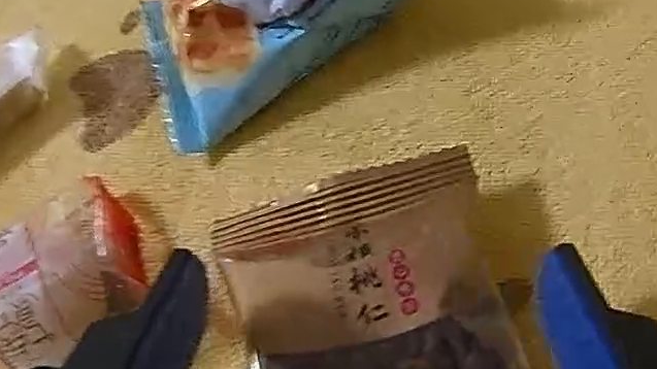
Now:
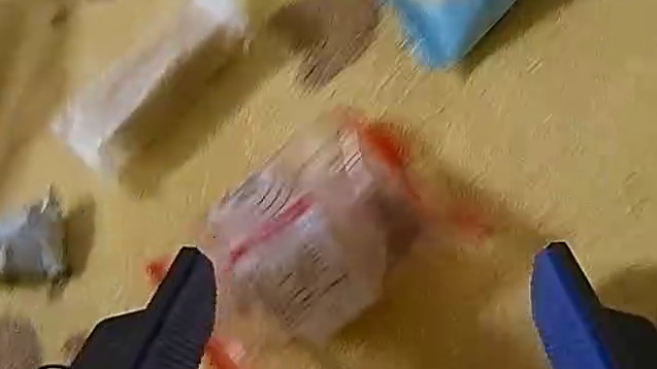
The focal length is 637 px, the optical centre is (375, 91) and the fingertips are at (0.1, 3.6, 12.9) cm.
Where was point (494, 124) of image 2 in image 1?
[224, 214]
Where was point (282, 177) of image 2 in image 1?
[26, 236]
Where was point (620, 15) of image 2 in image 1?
[369, 124]
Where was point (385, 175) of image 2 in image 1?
[115, 248]
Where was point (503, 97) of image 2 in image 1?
[239, 189]
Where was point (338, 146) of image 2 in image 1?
[90, 213]
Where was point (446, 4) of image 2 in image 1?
[202, 94]
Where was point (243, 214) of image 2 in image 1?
out of view
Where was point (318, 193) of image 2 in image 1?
[44, 258]
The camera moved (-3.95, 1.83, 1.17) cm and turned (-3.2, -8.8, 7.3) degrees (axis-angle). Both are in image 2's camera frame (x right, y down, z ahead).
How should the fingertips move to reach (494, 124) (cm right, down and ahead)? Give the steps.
In image 1: (224, 214)
Lens distortion: small
With the camera's turn undone = (224, 214) rotated by (3.2, 8.8, -7.3) degrees = (339, 187)
Disparity in x = 339 - 494 = -155 px
Pixels from centre = 339 - 375 = -36 px
Depth = (focal length · move right - pixels from centre · move ahead) / disparity = (637 · (-3.95) - (-36) · 1.17) / (-155) = (-2516.15 - (-42.12)) / (-155) = -2474.03 / (-155) = 16.0 cm
Right of the camera = (x - centre x) · depth / focal length = (494 - 375) · 16.0 / 637 = 3.0 cm
Down from the camera = (y - centre y) · depth / focal length = (124 - 91) · 16.0 / 637 = 0.8 cm
Offset = (right, down, depth) - fingertips = (3.0, 0.8, 16.0) - (0.1, 3.6, 12.9) = (2.9, -2.8, 3.1) cm
Would closing now pinch that exact spot? no
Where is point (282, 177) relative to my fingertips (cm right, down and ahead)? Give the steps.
In image 1: (26, 236)
Lens distortion: too large to triangulate
Depth ≈ 13.9 cm
Right of the camera = (x - centre x) · depth / focal length = (282 - 375) · 13.9 / 637 = -2.0 cm
Down from the camera = (y - centre y) · depth / focal length = (177 - 91) · 13.9 / 637 = 1.9 cm
Offset = (right, down, depth) - fingertips = (-2.0, 1.9, 13.9) - (0.1, 3.6, 12.9) = (-2.1, -1.7, 1.0) cm
Would closing now pinch that exact spot? maybe
